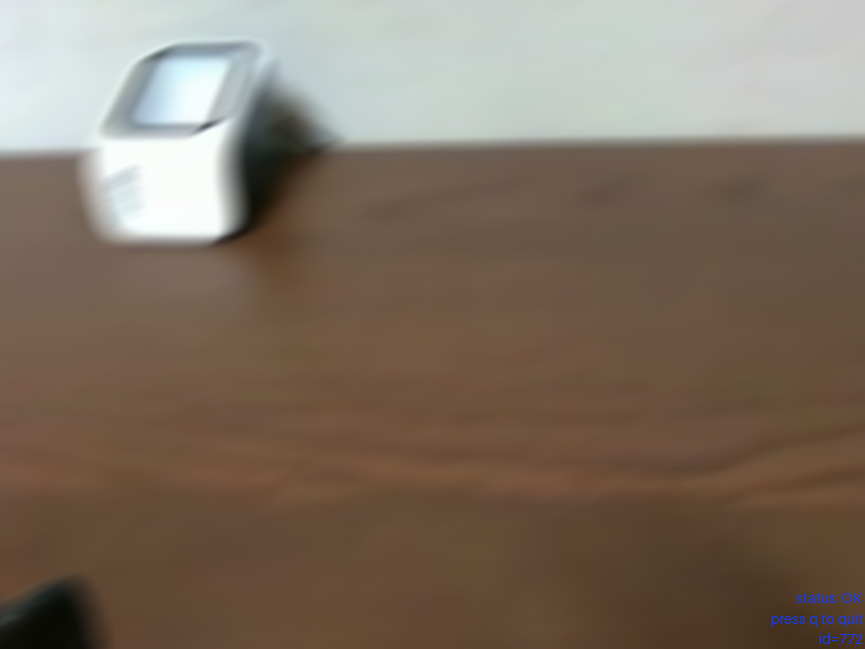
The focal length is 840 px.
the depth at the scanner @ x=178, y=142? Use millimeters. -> Approx. 478 millimetres
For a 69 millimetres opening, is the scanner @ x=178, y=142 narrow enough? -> No
